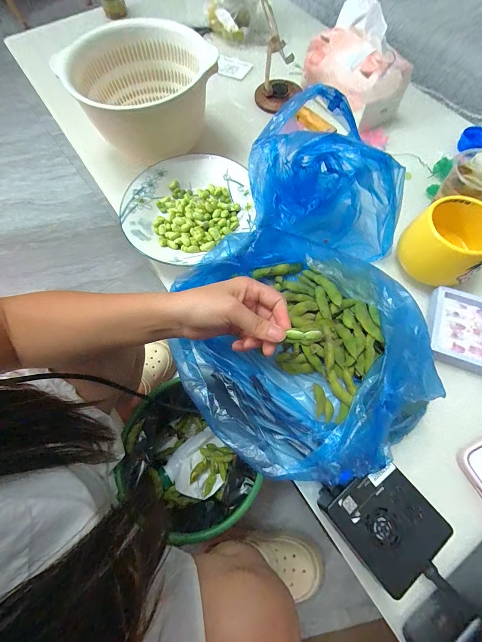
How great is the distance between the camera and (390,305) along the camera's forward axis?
0.929 ft

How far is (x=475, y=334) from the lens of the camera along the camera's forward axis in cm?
32.6

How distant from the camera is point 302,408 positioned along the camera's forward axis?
0.30m

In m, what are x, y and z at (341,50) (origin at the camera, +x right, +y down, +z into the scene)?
(0.162, -0.439, 0.447)

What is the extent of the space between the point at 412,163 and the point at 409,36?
0.54 meters

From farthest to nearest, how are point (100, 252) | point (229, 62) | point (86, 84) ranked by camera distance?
point (100, 252) → point (229, 62) → point (86, 84)

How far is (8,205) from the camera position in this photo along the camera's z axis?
958 mm

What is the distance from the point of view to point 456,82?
0.68 m

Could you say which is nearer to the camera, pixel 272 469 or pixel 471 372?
pixel 272 469

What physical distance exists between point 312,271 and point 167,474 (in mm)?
438

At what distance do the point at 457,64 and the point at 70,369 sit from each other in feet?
3.43

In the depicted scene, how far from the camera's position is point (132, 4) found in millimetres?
656

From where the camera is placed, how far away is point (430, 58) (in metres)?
0.69

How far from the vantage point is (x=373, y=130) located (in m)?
0.47

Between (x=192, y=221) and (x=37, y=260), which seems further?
(x=37, y=260)

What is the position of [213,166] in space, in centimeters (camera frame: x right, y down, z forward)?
(-4.2, -23.3, 41.4)

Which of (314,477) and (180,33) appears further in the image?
(180,33)

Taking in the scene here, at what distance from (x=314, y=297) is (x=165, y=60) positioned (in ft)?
1.46

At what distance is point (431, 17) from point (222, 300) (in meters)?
0.99

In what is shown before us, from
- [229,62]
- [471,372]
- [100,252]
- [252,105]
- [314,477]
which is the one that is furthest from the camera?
[100,252]

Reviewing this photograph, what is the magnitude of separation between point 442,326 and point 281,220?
0.769 ft

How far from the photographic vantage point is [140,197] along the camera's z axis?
1.307 feet

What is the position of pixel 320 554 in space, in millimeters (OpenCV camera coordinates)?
(171, 500, 592)
